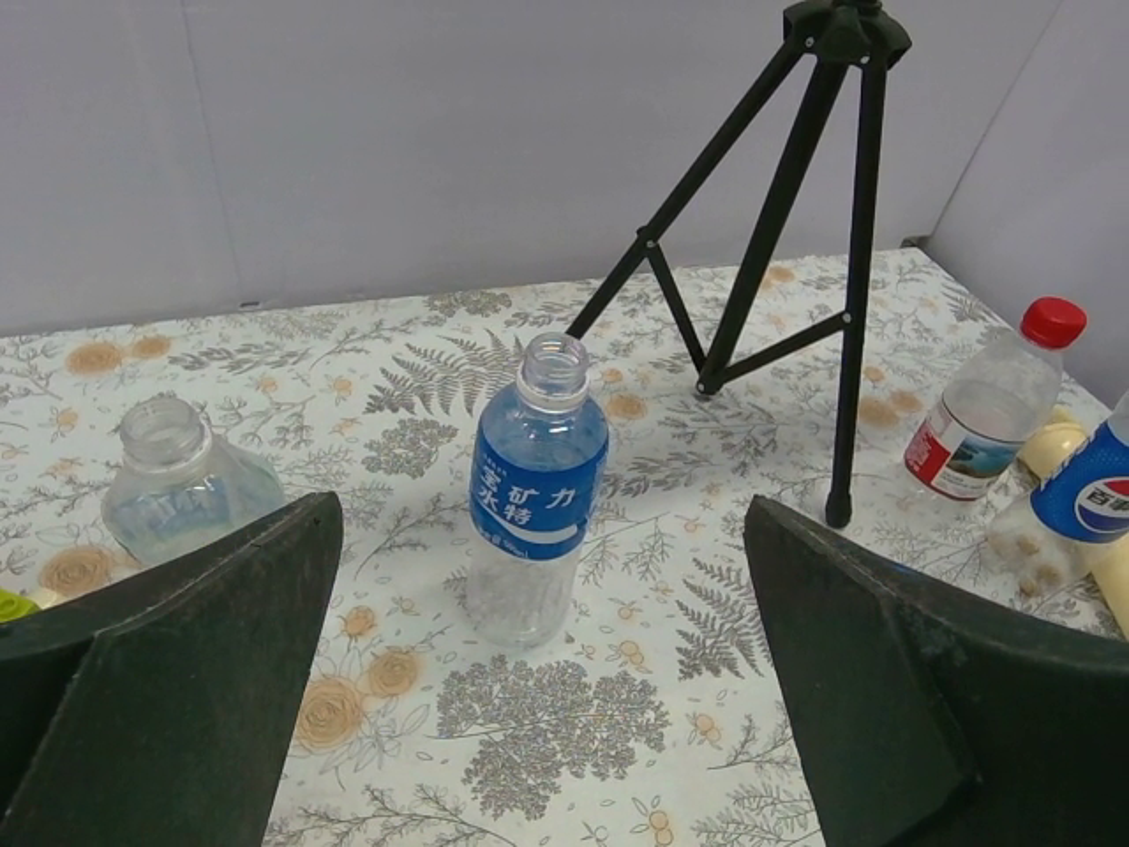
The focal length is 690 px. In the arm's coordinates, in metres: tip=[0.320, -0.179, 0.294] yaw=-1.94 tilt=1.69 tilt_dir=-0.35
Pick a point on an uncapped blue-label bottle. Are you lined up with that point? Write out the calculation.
Uncapped blue-label bottle: at (535, 494)
Where the gripper would land if it went straight down: below the image
Error right in the image ≈ 0.010 m
Error up in the image ≈ 0.110 m
Image right, in the arm's axes = (cos(yaw), sin(yaw)) = (cos(-1.94), sin(-1.94)) = (-0.361, -0.933)
Image up, in the arm's axes = (-sin(yaw), cos(yaw)) = (0.933, -0.361)
Move = error right × image right + error up × image up = 0.010 × (-0.361, -0.933) + 0.110 × (0.933, -0.361) = (0.099, -0.049) m
New position = tip + move = (0.320, -0.179) + (0.099, -0.049) = (0.419, -0.228) m
Length of the move = √(0.099² + (-0.049)²) = 0.110 m
Lined up (within 0.02 m)? 0.110 ≥ 0.02, so no
